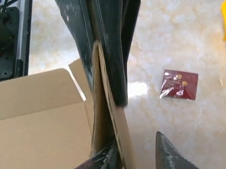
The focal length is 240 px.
the small red packet @ (180, 84) grasp width (cm): 7.2
the small red packet @ (180, 84) depth value (cm): 49.6
